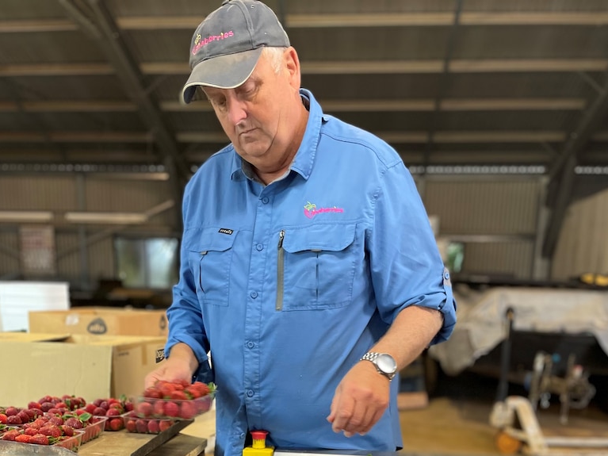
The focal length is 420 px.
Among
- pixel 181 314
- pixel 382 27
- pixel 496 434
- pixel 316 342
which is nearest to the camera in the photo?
pixel 316 342

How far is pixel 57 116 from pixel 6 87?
28.3 inches

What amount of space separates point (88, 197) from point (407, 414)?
635 cm

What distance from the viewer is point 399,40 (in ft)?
15.6

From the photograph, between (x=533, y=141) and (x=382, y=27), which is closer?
(x=382, y=27)

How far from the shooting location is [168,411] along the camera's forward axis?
0.96m

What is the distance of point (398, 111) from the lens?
18.7 ft

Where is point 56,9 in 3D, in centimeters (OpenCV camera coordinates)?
(-267, -237, 448)

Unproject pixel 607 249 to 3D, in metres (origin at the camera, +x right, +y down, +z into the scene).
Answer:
(3.38, 0.24, 4.84)

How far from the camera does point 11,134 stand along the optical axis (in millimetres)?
6678

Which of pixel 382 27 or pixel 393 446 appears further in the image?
pixel 382 27

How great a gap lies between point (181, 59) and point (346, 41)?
2.00 metres

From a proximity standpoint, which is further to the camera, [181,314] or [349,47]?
[349,47]

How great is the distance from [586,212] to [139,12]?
589cm

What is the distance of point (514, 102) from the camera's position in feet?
18.0

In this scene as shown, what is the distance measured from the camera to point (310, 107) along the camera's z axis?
1.07 metres

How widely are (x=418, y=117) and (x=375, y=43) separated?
1412 millimetres

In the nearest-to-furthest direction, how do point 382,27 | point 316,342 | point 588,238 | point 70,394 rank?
point 316,342, point 70,394, point 382,27, point 588,238

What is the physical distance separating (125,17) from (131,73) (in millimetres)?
614

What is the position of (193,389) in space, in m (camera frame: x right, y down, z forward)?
(-0.26, 0.37, 0.97)

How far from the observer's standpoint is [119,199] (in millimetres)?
7451

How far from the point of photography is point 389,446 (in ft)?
3.39

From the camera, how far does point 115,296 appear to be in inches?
232
